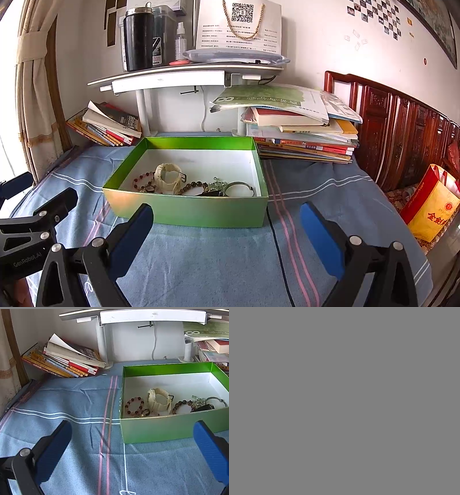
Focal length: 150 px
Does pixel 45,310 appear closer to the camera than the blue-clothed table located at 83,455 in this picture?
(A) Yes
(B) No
B
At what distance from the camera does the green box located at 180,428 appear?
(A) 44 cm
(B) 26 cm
B
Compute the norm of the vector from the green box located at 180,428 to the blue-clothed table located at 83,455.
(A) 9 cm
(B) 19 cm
B
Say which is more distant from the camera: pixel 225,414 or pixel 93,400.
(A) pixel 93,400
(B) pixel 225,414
A
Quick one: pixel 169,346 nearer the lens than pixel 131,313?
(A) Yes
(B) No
B
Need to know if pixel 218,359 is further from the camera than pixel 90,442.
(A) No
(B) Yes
B
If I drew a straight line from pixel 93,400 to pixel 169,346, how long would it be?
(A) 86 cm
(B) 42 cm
B
